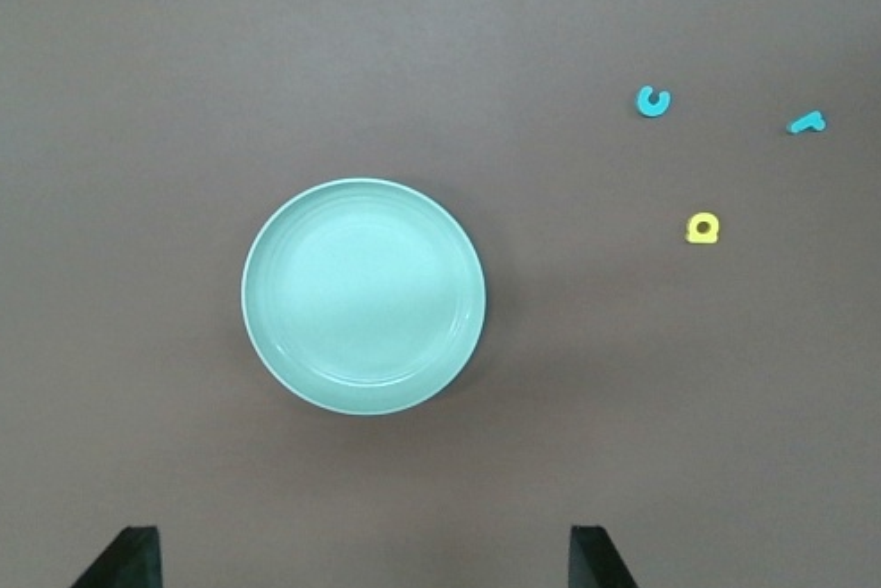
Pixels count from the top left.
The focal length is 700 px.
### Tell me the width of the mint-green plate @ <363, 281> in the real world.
7.8 in or so.

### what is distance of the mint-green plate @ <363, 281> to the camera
Roughly 22.8 in from the viewpoint.

